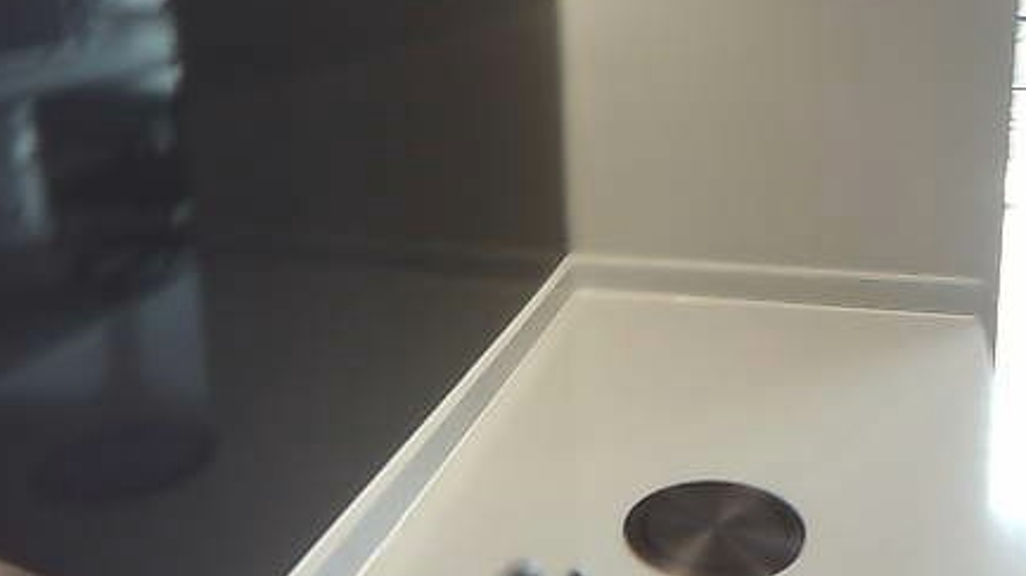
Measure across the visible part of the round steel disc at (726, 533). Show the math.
Actual span ≈ 16.7 cm
Opposite edges: (624, 533), (804, 533)
Apparent span = 804 − 624 = 180 px
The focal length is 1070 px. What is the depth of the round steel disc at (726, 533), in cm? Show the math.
Distance from the camera = focal length × actual span ÷ apparent span = 1070 × 16.7 ÷ 180 = 99.3 cm
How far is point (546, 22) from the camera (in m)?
1.46
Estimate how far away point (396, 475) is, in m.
1.03
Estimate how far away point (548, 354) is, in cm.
140.3
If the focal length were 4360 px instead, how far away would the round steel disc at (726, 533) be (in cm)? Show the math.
Distance from the camera = focal length × actual span ÷ apparent span = 4360 × 16.7 ÷ 180 = 404.5 cm
